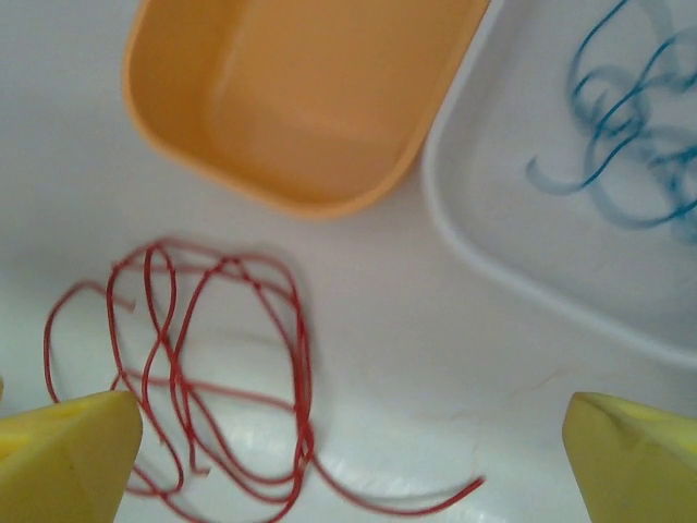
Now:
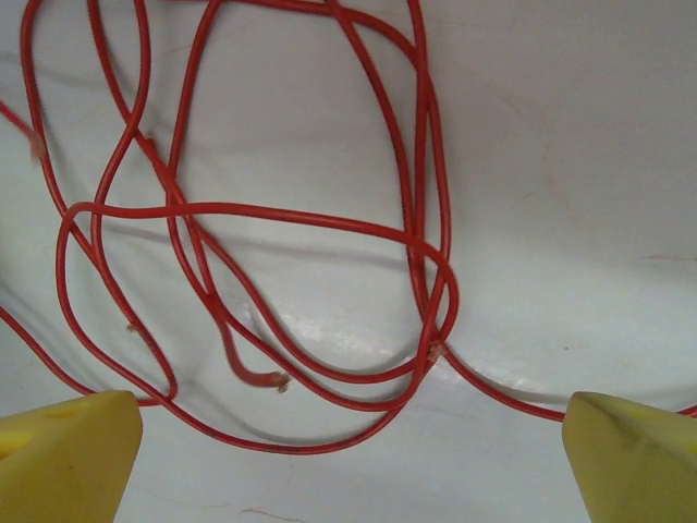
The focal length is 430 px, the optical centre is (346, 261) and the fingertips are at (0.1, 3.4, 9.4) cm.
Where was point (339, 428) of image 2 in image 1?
[259, 517]
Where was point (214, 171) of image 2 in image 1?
[197, 354]
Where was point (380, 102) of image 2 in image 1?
[281, 331]
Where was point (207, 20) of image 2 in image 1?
[202, 283]
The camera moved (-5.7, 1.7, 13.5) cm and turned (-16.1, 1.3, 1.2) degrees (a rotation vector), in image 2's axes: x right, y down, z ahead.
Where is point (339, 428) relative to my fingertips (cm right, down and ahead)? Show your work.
Same point in image 1: (259, 517)
Lens distortion: small
Without the rotation = (259, 517) rotated by (16.1, -1.3, -1.2) degrees = (263, 376)
Disparity in x = 263 − 339 = -76 px
Pixels from centre = 263 − 346 = -83 px
Depth = (focal length × move right − pixels from centre × move ahead) ÷ disparity = (430 × (-5.7) − (-83) × 13.5) ÷ (-76) = (-2451 − (-1120.5)) ÷ (-76) = -1330.5 ÷ (-76) = 17.5 cm
Right of the camera = (x − centre x) × depth ÷ focal length = (339 − 346) × 17.5 ÷ 430 = -0.3 cm
Down from the camera = (y − centre y) × depth ÷ focal length = (428 − 261) × 17.5 ÷ 430 = 6.8 cm
From the fingertips = (right, down, depth) − fingertips = (-0.3, 6.8, 17.5) − (0.1, 3.4, 9.4) = (-0.4, 3.4, 8.1) cm
Between the fingers? no
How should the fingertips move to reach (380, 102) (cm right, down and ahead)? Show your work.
Same point in image 1: (281, 331)
Lens distortion: small
Without the rotation = (281, 331) rotated by (16.1, -1.3, -1.2) degrees = (272, 211)
Disparity in y = 211 − 102 = 109 px
Pixels from centre = 211 − 261 = -50 px
Depth = (focal length × move down − pixels from centre × move ahead) ÷ disparity = (430 × 1.7 − (-50) × 13.5) ÷ 109 = (731 − (-675)) ÷ 109 = 1406 ÷ 109 = 12.9 cm
Right of the camera = (x − centre x) × depth ÷ focal length = (380 − 346) × 12.9 ÷ 430 = 1.0 cm
Down from the camera = (y − centre y) × depth ÷ focal length = (102 − 261) × 12.9 ÷ 430 = -4.8 cm
From the fingertips = (right, down, depth) − fingertips = (1.0, -4.8, 12.9) − (0.1, 3.4, 9.4) = (0.9, -8.2, 3.5) cm
Between the fingers? no
